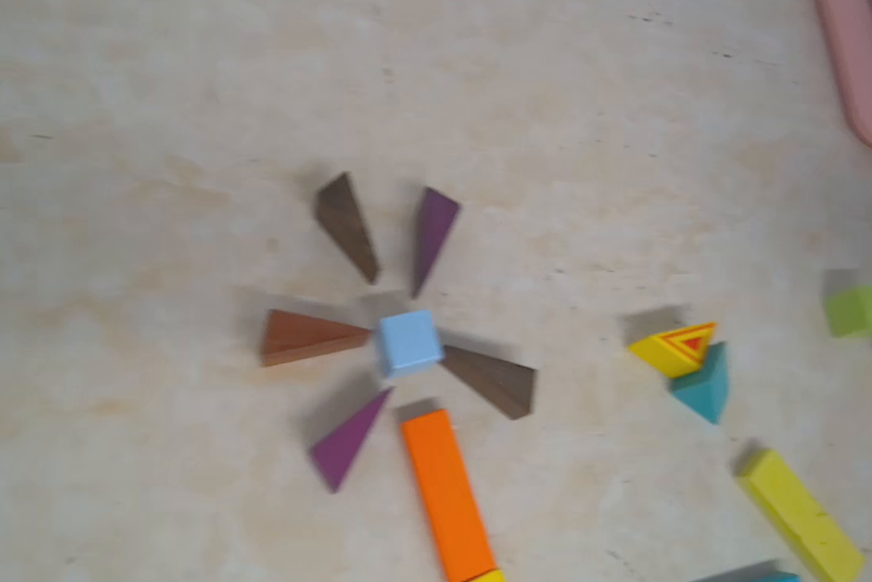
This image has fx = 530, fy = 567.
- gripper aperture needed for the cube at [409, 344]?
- Best guess: 3.6 centimeters.
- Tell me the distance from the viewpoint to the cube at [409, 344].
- Roughly 30.6 centimeters.
